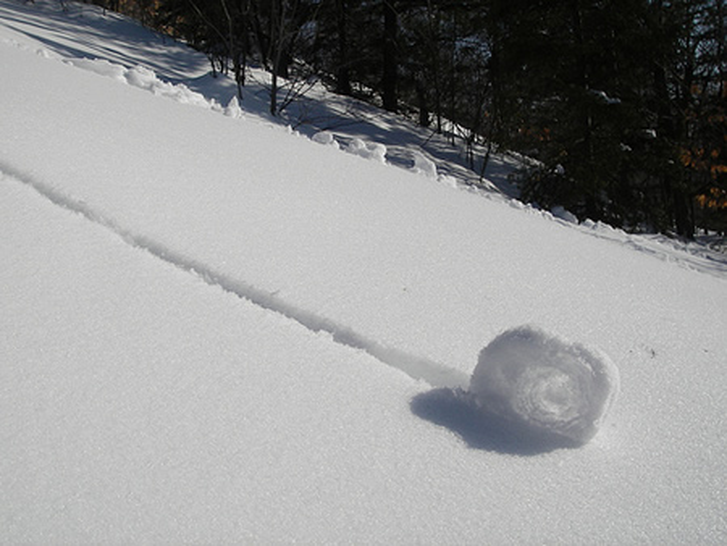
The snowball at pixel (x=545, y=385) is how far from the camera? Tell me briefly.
Roughly 1.7 metres from the viewpoint.

